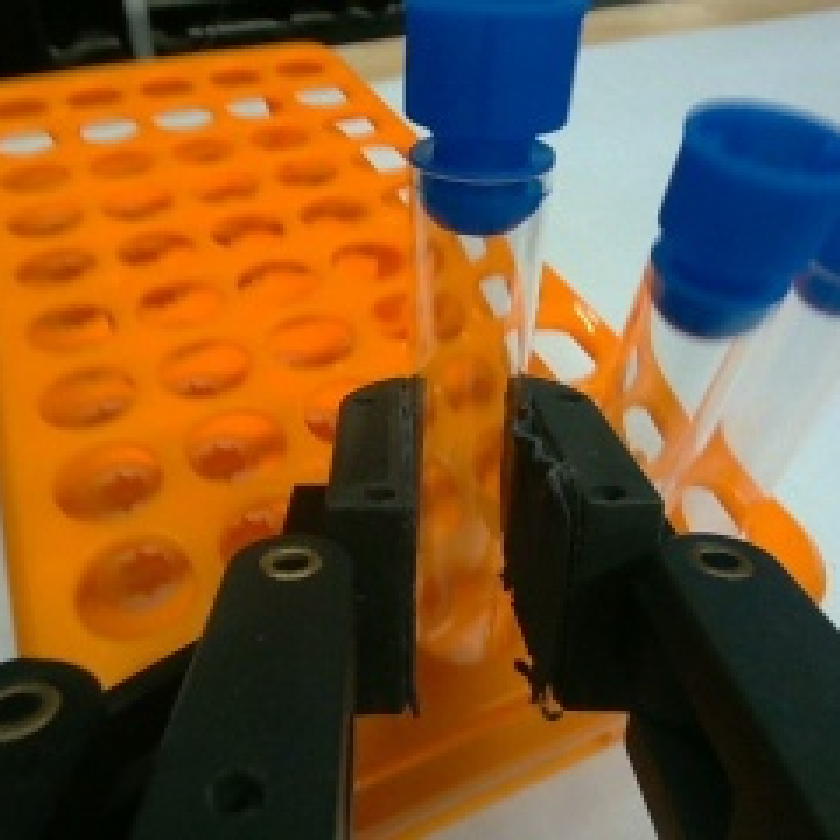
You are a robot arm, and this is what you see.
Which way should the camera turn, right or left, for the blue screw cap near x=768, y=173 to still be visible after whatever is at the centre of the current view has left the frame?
right
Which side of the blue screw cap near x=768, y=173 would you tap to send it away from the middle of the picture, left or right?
left
